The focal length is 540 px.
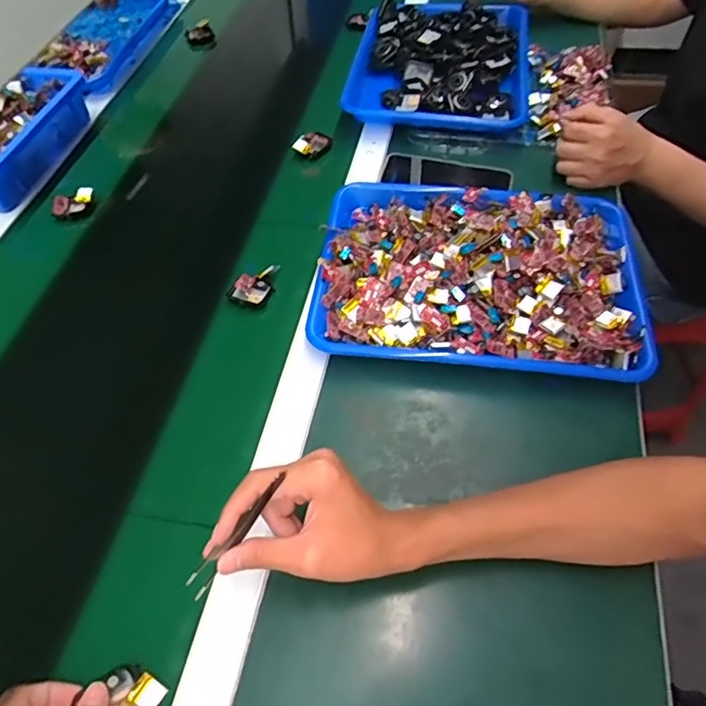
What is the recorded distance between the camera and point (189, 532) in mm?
459

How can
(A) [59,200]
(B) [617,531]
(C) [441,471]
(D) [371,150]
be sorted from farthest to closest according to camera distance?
1. (D) [371,150]
2. (A) [59,200]
3. (C) [441,471]
4. (B) [617,531]

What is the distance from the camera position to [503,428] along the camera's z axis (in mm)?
492

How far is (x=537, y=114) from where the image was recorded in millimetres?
727

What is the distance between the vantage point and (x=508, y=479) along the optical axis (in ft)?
1.532

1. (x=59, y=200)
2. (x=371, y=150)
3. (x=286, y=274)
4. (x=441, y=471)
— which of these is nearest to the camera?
(x=441, y=471)

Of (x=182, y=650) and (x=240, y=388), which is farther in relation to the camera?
(x=240, y=388)

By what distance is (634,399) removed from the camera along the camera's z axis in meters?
0.494

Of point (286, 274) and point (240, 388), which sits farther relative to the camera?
point (286, 274)

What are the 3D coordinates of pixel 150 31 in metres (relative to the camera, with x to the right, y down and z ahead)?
(-0.350, -0.555, 0.935)

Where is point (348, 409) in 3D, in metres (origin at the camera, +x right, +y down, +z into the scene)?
(-0.004, 0.053, 0.503)

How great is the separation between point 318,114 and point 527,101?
377 millimetres

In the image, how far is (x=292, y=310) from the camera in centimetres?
59.0

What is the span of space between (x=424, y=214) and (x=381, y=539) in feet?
1.246

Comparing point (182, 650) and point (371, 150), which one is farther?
point (371, 150)

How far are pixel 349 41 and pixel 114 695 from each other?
95.0 cm

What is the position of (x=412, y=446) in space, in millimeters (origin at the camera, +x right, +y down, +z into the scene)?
(53, 84, 486)

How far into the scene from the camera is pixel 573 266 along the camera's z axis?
21.71 inches

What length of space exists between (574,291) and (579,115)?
0.799ft

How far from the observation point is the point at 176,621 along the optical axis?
435 mm

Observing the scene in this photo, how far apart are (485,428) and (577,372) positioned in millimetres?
98

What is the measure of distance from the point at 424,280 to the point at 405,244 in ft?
0.206

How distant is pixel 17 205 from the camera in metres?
0.687
